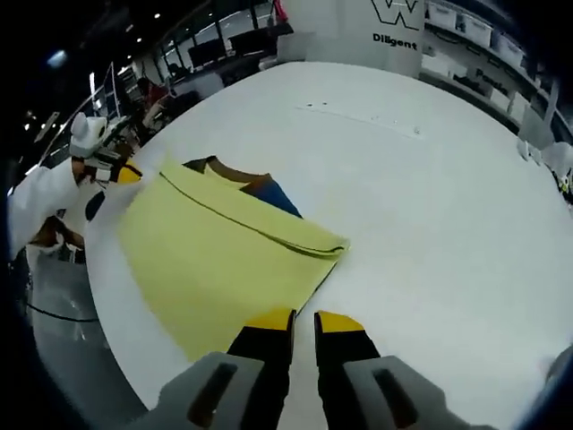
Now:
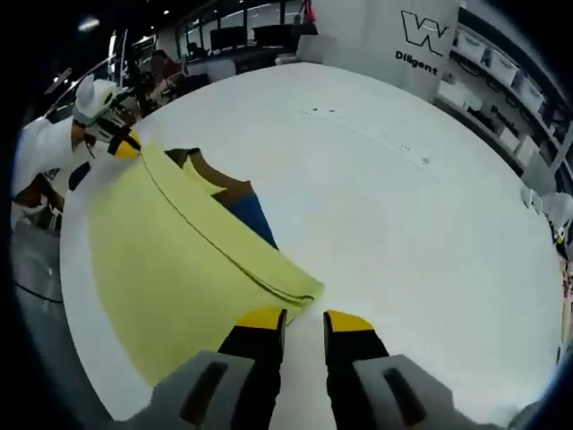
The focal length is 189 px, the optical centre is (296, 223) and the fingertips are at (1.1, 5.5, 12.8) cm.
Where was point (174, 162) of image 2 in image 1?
[194, 171]
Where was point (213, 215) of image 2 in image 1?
[244, 203]
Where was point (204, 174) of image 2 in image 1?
[225, 175]
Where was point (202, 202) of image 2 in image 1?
[232, 195]
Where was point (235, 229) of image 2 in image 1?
[265, 212]
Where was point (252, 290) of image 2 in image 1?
[287, 256]
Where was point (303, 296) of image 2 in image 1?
[333, 248]
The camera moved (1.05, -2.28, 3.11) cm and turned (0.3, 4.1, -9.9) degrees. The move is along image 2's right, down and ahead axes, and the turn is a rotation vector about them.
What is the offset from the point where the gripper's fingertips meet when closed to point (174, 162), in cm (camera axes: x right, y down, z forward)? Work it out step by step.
In image 1: (194, 171)
Lens distortion: too large to triangulate
Depth by eye ≈ 21.8 cm
Right of the camera ≈ -17.5 cm
Down from the camera ≈ -8.7 cm
Offset = (right, down, depth) − fingertips = (-17.5, -8.7, 21.8) − (1.1, 5.5, 12.8) = (-18.6, -14.2, 9.0) cm
Between the fingers? no
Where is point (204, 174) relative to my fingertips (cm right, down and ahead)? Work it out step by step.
In image 1: (225, 175)
Lens distortion: too large to triangulate
Depth by eye ≈ 20.7 cm
Right of the camera ≈ -11.3 cm
Down from the camera ≈ -6.1 cm
Offset = (right, down, depth) − fingertips = (-11.3, -6.1, 20.7) − (1.1, 5.5, 12.8) = (-12.4, -11.6, 7.9) cm
Between the fingers? no
